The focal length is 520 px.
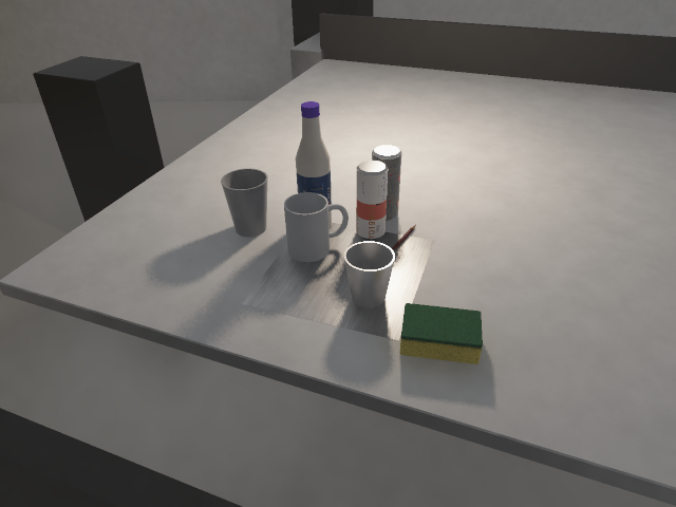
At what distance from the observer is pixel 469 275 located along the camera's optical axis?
2.795 ft

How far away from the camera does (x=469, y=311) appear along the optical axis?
0.726 metres

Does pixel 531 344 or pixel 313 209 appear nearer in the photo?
pixel 531 344

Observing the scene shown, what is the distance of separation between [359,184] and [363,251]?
0.141m

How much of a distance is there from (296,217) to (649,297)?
0.558 m

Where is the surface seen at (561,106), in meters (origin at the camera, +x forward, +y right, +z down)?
(1.462, 0.624, -0.412)

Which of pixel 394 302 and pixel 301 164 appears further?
pixel 301 164

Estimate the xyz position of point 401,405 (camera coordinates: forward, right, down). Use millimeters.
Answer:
(646, 79, 187)

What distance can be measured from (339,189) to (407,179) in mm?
152

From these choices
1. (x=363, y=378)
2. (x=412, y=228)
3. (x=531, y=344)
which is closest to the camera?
(x=363, y=378)

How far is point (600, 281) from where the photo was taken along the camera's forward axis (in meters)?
0.833

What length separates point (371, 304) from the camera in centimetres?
78.5

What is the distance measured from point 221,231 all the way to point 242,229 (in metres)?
0.051

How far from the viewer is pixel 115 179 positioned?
2.153 metres

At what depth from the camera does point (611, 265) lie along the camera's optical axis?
86.6 cm

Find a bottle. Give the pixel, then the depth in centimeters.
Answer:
[313, 156], 87.3 centimeters

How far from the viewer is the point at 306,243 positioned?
865 millimetres

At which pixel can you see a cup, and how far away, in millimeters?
(369,281), 750 millimeters

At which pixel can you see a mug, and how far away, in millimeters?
(310, 226), 846 millimeters

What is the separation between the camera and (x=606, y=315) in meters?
0.769
